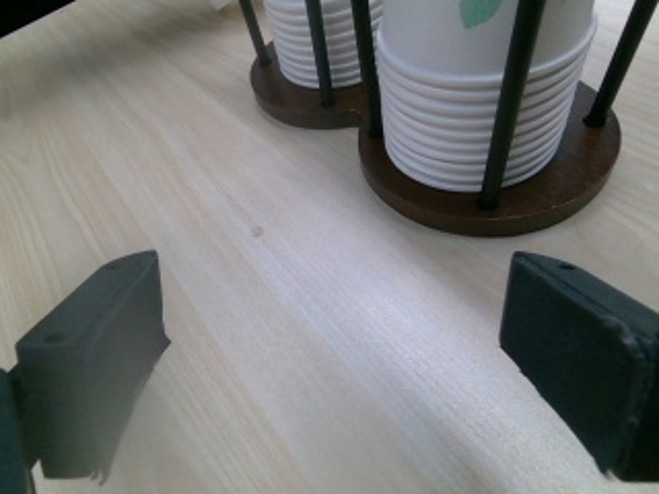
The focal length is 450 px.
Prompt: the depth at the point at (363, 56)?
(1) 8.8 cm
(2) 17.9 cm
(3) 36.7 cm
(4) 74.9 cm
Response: (2)

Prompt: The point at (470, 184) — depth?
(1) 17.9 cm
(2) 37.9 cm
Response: (1)

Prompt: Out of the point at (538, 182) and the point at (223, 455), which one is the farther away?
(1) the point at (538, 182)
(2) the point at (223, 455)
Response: (1)

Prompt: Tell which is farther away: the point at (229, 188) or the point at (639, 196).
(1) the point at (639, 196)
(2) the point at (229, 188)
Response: (2)

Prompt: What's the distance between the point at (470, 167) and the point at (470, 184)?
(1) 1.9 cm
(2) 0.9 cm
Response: (2)

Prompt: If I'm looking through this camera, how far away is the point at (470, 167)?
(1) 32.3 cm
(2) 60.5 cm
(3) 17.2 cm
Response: (3)

